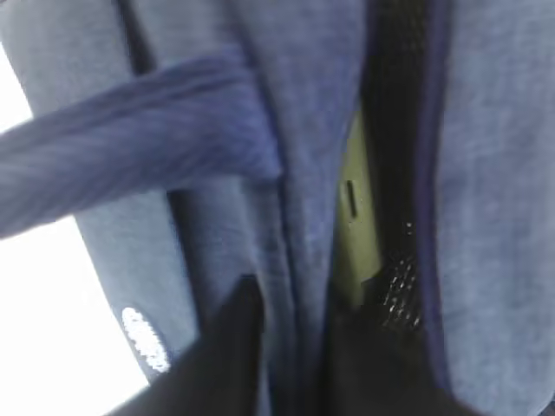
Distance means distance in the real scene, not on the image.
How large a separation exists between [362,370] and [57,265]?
21.9cm

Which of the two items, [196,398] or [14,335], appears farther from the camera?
[14,335]

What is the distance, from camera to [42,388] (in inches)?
10.09

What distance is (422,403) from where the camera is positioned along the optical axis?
0.064 meters

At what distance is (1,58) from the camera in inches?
8.17

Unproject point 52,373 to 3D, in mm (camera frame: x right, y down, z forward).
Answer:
(-134, 108, 257)

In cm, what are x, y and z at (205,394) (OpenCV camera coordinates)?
(-1.1, 3.1, 6.6)

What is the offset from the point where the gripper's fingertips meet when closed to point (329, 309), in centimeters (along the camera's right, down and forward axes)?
(0.9, -0.9, -2.4)

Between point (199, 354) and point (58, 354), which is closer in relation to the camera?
point (199, 354)

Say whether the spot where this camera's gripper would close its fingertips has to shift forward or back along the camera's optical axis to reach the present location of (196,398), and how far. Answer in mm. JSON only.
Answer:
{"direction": "back", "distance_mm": 55}

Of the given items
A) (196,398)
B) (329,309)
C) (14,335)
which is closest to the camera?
(196,398)

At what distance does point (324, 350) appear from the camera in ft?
0.284

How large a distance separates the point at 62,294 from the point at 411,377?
0.231m

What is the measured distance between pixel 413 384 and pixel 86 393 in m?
0.261

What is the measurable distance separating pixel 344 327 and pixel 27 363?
9.31 inches

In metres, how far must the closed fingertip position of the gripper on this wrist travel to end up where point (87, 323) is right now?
0.186

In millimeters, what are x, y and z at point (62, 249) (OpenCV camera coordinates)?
(-121, 31, 242)

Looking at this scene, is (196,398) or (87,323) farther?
(87,323)

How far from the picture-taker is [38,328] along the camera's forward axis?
0.247 metres

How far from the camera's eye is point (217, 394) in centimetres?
6.6

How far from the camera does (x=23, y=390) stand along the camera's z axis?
252mm

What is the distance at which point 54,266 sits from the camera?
0.795 feet

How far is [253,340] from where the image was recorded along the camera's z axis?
0.089 metres

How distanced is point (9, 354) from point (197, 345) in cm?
22.0

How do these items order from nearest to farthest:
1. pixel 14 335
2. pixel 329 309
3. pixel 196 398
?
1. pixel 196 398
2. pixel 329 309
3. pixel 14 335

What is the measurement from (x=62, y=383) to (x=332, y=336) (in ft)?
0.788
